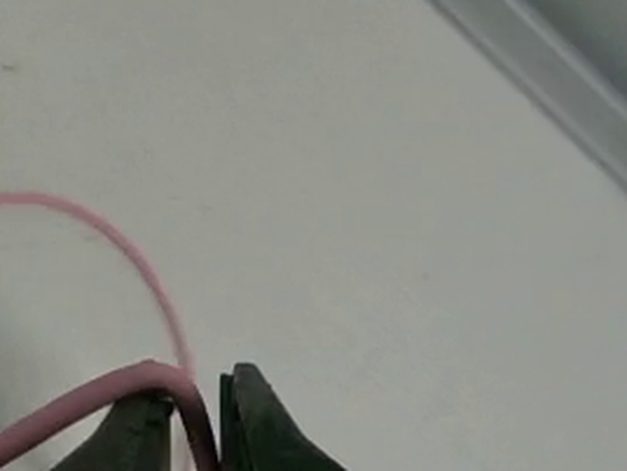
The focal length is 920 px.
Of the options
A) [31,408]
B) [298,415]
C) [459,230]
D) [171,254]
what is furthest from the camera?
[459,230]

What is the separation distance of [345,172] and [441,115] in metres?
0.063

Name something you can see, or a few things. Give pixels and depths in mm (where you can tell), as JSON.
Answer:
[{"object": "grey rail", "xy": [548, 71], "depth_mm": 519}, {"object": "cable", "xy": [10, 247]}]

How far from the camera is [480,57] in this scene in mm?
498

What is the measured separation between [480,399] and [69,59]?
256 mm

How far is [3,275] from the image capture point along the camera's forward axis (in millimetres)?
393

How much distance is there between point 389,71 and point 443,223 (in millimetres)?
82

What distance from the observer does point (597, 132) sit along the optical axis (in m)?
0.521

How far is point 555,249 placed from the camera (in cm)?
48.9

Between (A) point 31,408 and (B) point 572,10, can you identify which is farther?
(B) point 572,10

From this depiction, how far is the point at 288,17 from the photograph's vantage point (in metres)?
0.463

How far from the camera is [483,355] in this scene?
1.526ft

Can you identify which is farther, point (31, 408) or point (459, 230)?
point (459, 230)

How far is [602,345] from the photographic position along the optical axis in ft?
1.605

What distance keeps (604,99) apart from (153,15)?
257mm

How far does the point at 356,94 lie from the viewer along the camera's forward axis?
46.8 centimetres

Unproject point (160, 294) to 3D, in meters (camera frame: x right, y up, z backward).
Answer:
(-0.070, -0.027, -0.416)

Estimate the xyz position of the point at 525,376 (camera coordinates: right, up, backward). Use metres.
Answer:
(0.104, -0.070, -0.471)
